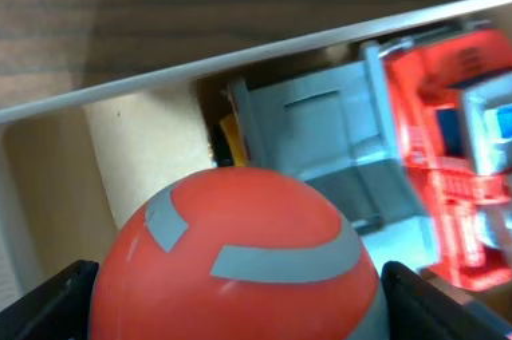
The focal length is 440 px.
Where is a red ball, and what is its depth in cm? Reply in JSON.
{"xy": [236, 284], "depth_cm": 7.5}
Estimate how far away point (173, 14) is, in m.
0.189
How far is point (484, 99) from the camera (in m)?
0.135
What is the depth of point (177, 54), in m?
0.191
